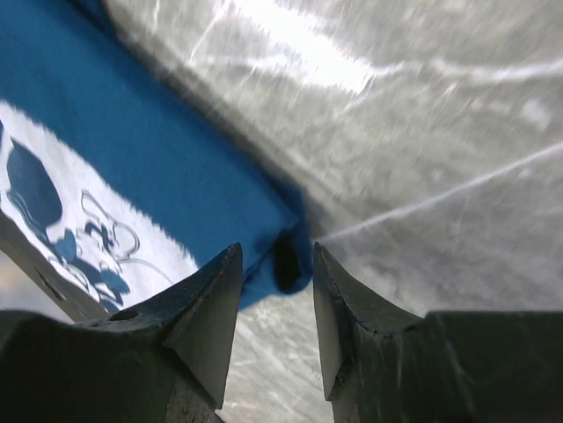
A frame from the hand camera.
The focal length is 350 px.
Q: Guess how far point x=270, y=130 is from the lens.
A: From the viewpoint of this photo, point x=270, y=130 is 15.3 cm away.
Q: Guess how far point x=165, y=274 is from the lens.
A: From the viewpoint of this photo, point x=165, y=274 is 21.3 cm away.
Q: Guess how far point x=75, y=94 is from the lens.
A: From the viewpoint of this photo, point x=75, y=94 is 17.6 cm away.
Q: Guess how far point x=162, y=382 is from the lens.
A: From the viewpoint of this photo, point x=162, y=382 is 6.1 cm away.
